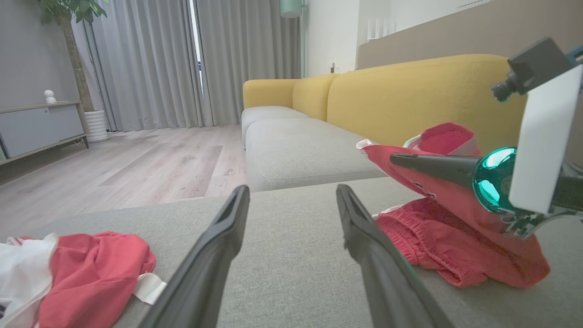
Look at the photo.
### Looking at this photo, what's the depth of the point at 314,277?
241 mm

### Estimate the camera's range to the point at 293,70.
3483 mm

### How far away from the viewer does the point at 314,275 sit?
243 mm

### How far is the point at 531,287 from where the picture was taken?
225 mm

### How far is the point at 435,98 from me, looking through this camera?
712 mm

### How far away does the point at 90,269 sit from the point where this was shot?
218 mm

